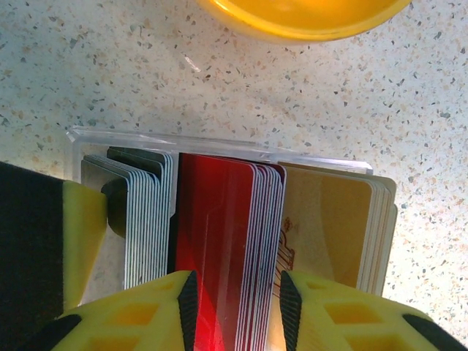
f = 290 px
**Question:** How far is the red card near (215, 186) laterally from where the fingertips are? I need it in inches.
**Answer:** 0.3 in to the left.

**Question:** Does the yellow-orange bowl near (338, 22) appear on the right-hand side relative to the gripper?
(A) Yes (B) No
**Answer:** A

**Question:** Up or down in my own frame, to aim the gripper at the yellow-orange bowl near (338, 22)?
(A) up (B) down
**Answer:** A

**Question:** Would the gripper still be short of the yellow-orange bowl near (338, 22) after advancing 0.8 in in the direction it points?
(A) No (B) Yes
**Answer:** B

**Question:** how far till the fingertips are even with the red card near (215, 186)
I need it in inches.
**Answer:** 0.6 in.

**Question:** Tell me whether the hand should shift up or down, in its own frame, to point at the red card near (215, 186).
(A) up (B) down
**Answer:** A

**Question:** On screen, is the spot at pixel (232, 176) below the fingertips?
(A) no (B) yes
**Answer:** A

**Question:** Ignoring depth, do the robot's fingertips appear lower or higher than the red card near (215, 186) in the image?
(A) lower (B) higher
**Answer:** A

